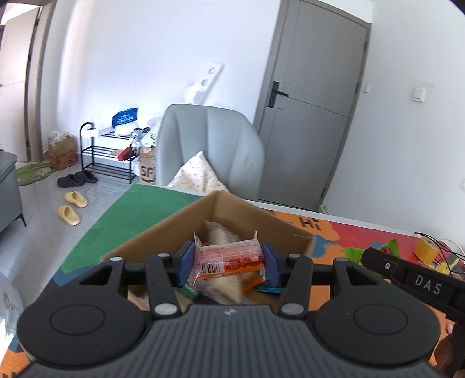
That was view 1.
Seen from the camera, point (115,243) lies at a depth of 310 mm.
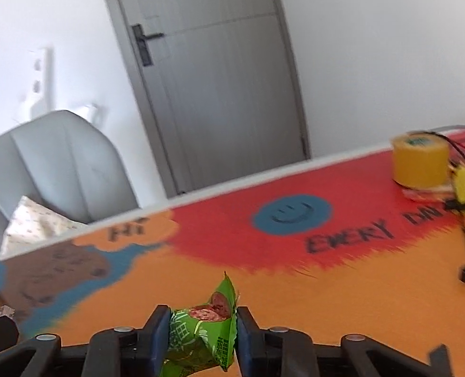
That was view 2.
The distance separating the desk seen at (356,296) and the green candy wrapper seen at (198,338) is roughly 202 mm.
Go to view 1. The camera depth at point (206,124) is 865 mm.
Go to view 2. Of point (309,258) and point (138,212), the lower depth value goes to point (309,258).
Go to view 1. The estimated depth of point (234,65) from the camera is 1570 mm.
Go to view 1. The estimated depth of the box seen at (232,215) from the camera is 316 mm.
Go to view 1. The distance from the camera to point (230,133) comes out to 901 mm.
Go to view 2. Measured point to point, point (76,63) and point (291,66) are 1143 mm apart.
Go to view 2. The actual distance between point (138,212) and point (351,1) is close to 1063 mm.
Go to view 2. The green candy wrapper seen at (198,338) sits 113 mm from the camera.
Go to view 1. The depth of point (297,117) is 1731 mm.
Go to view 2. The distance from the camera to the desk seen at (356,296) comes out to 274 mm.
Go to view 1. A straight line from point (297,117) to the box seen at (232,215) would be 1686 mm long.
